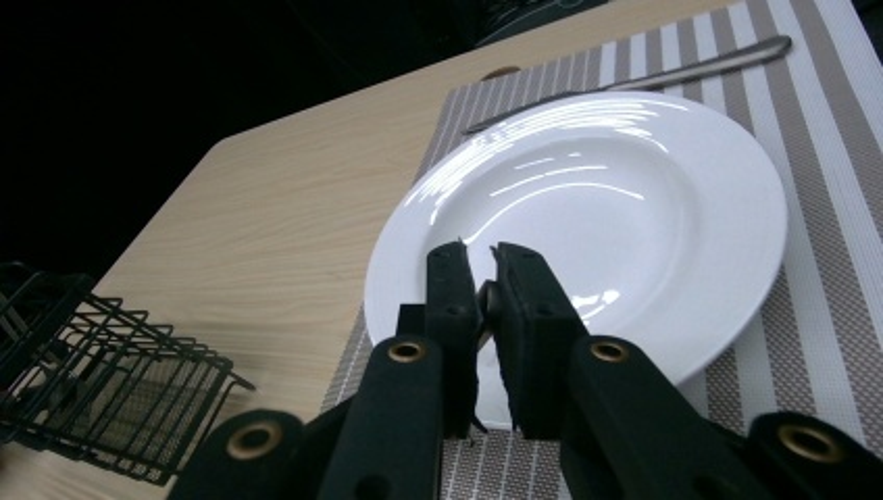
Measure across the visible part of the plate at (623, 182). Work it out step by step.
Actual size ≈ 21.2 cm
Edges: (400, 202), (782, 253)
Size in the image = √((782 - 400)² + (253 - 202)²) = 385 px
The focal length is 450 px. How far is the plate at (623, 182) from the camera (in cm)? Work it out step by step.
Depth = focal length × actual size / size in the image = 450 × 21.2 / 385 = 24.8 cm
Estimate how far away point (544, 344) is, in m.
0.076
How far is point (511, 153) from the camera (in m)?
0.299
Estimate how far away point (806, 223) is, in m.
0.207
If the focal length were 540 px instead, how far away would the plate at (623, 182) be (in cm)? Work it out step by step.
Depth = focal length × actual size / size in the image = 540 × 21.2 / 385 = 29.7 cm
